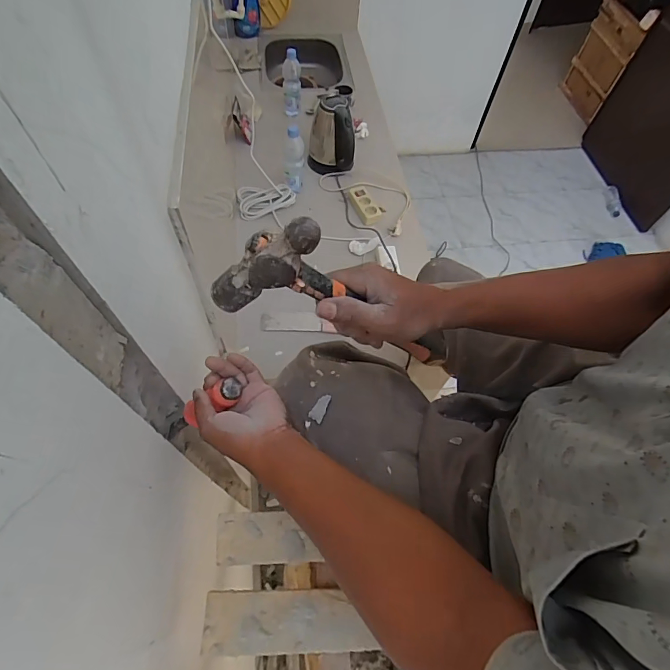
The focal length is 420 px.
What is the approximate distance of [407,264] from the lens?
225.9cm

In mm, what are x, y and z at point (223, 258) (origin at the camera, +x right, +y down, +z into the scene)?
(-336, -237, 1258)

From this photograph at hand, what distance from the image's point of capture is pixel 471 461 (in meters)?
0.45

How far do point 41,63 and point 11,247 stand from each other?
0.13 meters

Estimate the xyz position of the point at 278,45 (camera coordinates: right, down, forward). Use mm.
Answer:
(-255, -1325, 1809)

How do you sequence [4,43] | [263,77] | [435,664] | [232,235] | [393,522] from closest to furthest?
[4,43]
[435,664]
[393,522]
[232,235]
[263,77]

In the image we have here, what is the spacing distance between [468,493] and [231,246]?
3.448ft

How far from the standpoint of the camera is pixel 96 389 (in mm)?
333

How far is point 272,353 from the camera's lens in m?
1.10

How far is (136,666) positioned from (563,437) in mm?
409

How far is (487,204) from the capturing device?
2.47 meters

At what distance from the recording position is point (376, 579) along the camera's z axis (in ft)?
1.11

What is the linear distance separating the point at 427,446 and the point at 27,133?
1.464ft

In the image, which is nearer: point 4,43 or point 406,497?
point 4,43

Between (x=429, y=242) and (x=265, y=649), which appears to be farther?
(x=429, y=242)

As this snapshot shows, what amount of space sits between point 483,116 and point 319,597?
2.76 meters

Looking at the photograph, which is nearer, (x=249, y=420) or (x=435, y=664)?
(x=435, y=664)

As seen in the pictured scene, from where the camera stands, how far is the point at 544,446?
1.065 feet

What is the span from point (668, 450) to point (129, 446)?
1.294ft

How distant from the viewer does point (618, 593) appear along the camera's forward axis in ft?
0.68

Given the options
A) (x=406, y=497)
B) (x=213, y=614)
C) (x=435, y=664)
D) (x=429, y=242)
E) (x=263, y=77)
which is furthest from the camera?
(x=429, y=242)

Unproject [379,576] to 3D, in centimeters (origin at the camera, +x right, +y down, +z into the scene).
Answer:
(3.4, 17.8, 33.8)

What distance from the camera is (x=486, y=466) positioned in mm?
447
